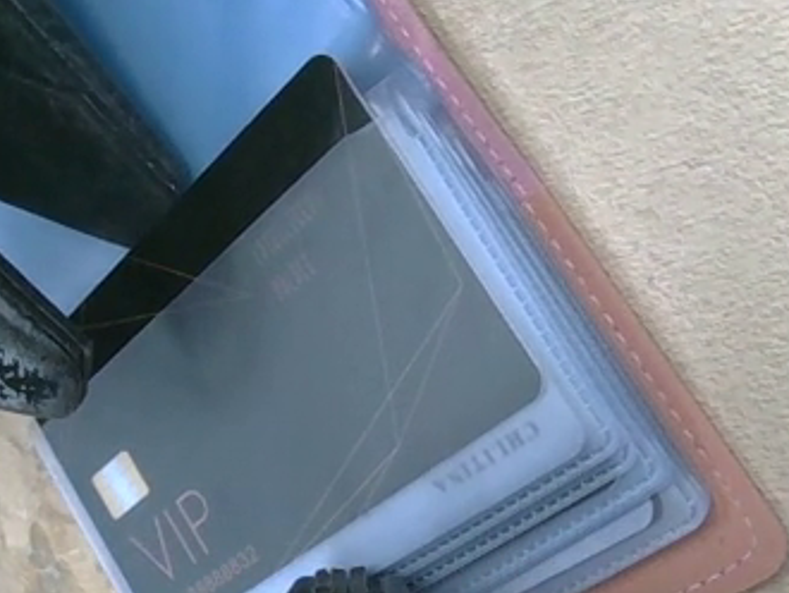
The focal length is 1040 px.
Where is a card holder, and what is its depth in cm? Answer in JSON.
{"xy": [665, 587], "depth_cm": 14.2}
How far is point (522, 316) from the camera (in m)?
0.13
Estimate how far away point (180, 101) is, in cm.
15.5
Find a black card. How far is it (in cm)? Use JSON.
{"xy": [328, 364], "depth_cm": 14.6}
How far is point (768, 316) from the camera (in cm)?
13.0
